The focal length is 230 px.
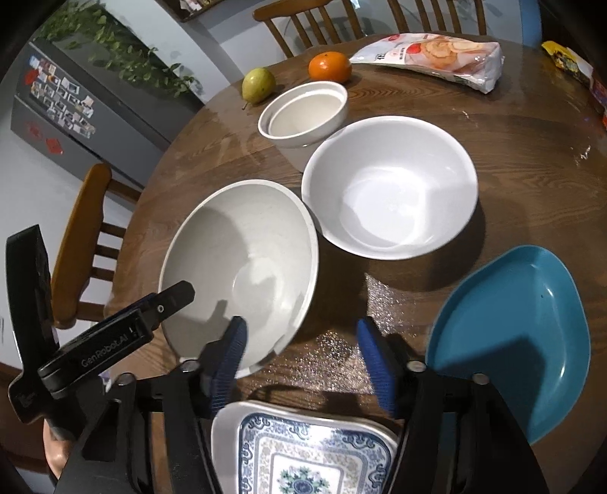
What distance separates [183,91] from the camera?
0.90 metres

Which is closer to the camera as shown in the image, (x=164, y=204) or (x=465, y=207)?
(x=465, y=207)

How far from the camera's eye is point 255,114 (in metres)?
0.32

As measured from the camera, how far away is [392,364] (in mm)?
79

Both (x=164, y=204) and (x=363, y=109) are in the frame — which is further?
(x=164, y=204)

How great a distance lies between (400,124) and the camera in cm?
14.4

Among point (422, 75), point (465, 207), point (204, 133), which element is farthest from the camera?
point (204, 133)

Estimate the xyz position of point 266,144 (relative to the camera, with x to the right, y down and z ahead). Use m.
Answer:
(-0.046, -0.148, 0.274)

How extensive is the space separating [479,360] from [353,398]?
0.09m

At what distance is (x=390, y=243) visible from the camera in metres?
0.16

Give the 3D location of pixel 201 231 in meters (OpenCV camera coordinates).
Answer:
(-0.088, -0.025, 0.192)

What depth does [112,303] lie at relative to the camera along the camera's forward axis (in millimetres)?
332

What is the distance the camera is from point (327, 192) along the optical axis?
171 mm

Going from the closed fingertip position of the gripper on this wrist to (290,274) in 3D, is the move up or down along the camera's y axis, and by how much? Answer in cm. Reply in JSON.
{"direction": "up", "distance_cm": 2.5}

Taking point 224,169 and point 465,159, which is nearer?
point 465,159

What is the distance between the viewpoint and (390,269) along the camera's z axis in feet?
0.53

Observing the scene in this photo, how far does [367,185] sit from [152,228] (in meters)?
0.34

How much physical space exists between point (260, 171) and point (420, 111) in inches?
7.86

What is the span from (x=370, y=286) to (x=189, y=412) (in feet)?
0.46

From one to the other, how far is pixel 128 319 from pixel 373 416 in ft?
0.54

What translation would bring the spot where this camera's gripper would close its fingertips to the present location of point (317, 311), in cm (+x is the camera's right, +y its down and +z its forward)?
(1.1, 0.3, 4.3)

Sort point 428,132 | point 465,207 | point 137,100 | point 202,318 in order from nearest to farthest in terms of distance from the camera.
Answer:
point 465,207, point 428,132, point 202,318, point 137,100

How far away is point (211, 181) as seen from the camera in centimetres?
29.6

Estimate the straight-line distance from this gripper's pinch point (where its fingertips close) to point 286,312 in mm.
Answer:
49

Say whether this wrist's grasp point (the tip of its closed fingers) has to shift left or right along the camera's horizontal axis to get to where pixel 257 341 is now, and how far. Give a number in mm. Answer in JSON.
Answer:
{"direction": "left", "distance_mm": 35}

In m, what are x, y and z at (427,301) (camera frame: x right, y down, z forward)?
(0.086, 0.029, 0.141)

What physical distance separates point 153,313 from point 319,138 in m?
0.17
